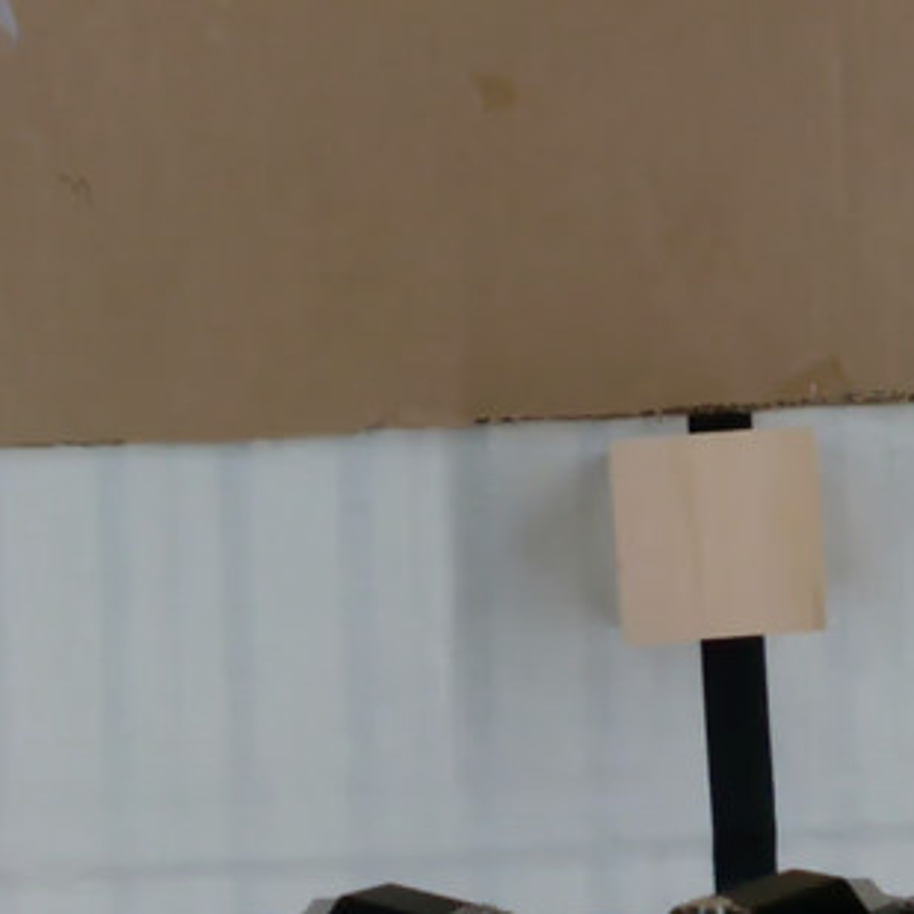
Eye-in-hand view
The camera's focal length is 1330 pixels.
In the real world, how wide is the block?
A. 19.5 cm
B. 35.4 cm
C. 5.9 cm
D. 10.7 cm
C. 5.9 cm
